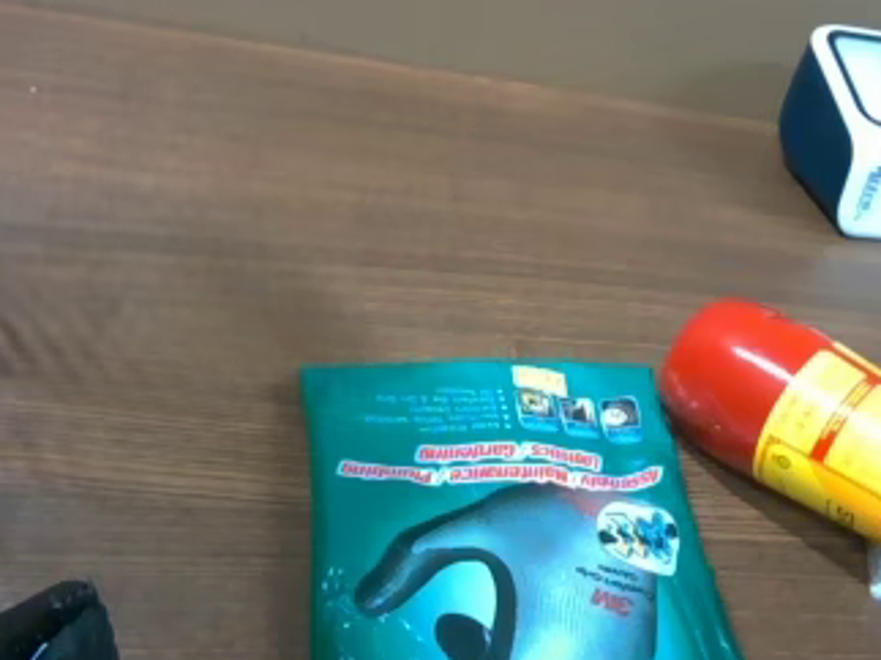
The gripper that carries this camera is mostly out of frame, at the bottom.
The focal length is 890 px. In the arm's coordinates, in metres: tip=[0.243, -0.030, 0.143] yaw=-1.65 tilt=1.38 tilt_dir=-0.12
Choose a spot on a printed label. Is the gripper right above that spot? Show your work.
Printed label: at (863, 454)
Where the gripper would land: below the image
Error right in the image ≈ 0.132 m
Error up in the image ≈ 0.153 m
Image right, in the arm's axes = (cos(yaw), sin(yaw)) = (cos(-1.65), sin(-1.65)) = (-0.079, -0.997)
Image up, in the arm's axes = (-sin(yaw), cos(yaw)) = (0.997, -0.079)
Move = error right × image right + error up × image up = 0.132 × (-0.079, -0.997) + 0.153 × (0.997, -0.079) = (0.142, -0.144) m
New position = tip + move = (0.243, -0.030) + (0.142, -0.144) = (0.385, -0.174) m
Distance to move = √(0.142² + (-0.144)²) = 0.202 m
Lined up (within 0.02 m)? 0.202 ≥ 0.02, so no
